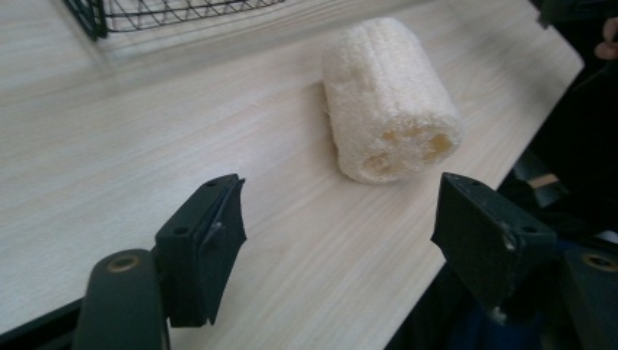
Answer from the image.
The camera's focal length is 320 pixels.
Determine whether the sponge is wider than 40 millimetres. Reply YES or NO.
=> YES.
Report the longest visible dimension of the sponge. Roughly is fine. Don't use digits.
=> Eighty-nine millimetres.
